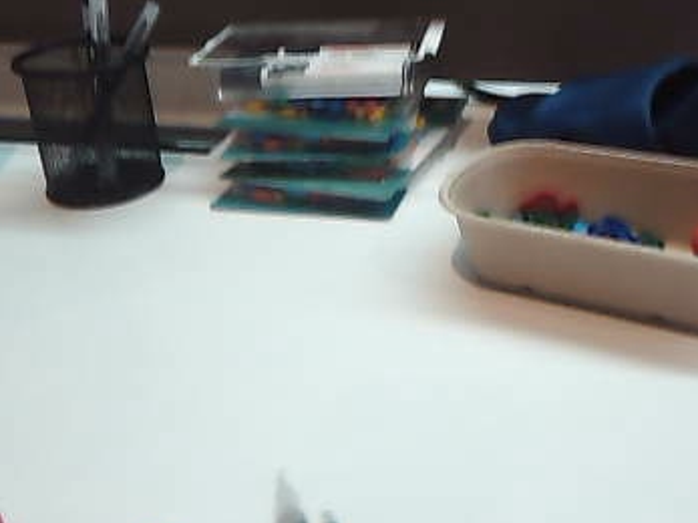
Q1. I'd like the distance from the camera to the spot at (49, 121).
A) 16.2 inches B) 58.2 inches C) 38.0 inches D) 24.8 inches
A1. D)

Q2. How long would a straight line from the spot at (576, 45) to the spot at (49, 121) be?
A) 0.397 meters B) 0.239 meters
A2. A)

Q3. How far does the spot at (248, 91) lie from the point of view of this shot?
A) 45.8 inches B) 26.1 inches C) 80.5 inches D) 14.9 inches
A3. B)

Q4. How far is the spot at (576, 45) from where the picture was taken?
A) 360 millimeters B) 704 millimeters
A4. B)

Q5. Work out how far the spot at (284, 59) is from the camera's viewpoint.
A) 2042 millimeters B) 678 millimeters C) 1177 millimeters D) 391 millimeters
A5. B)

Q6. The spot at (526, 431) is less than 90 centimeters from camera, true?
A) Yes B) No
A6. A)

